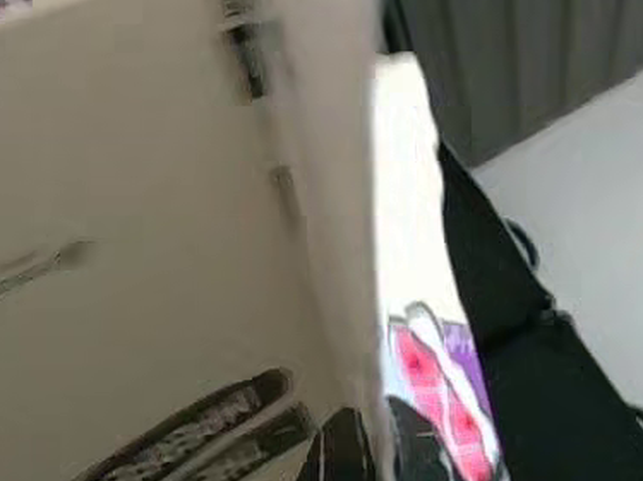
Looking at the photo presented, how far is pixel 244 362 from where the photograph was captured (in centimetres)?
13.2

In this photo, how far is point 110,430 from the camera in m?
0.13

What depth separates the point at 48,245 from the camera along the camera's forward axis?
0.395 ft

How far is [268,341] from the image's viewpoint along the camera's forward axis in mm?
131

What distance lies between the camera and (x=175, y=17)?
0.11m

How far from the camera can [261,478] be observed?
0.460 ft

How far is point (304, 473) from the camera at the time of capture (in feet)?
0.28

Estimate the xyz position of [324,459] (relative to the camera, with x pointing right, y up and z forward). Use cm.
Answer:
(0.0, -2.8, 8.8)

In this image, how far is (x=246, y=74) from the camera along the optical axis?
11.3cm

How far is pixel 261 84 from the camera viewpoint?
0.11 m

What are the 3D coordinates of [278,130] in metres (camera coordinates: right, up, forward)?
(-0.007, 0.018, 0.116)

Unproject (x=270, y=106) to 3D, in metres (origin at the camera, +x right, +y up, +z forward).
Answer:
(-0.008, 0.021, 0.114)
